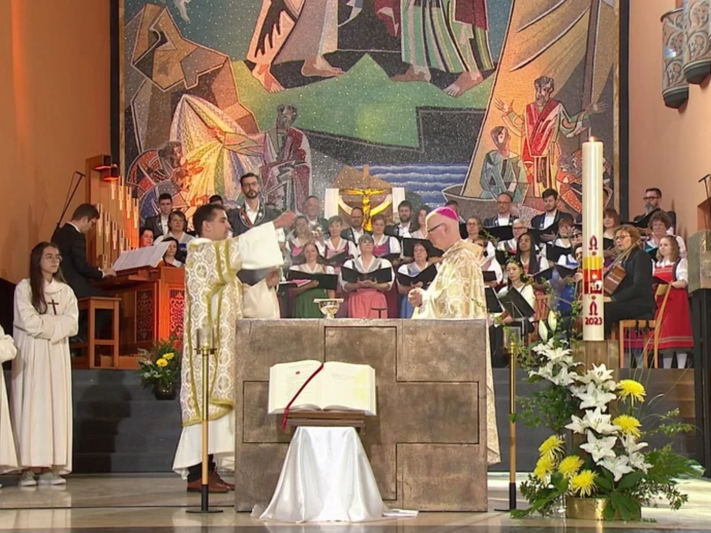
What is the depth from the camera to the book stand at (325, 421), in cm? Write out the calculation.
Opposite edges: (285, 418), (365, 422)
Actual size across the view ≈ 39.0 cm
Apparent size = √((365 − 285)² + (422 − 418)²) = 80 px
Focal length ≈ 1290 px
Depth = focal length × actual size ÷ apparent size = 1290 × 39.0 ÷ 80 = 628.9 cm
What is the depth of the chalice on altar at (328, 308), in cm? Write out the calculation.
Opposite edges: (313, 300), (343, 300)
Actual size across the view ≈ 16.3 cm
Apparent size = 343 − 313 = 30 px
Depth = focal length × actual size ÷ apparent size = 1290 × 16.3 ÷ 30 = 700.9 cm
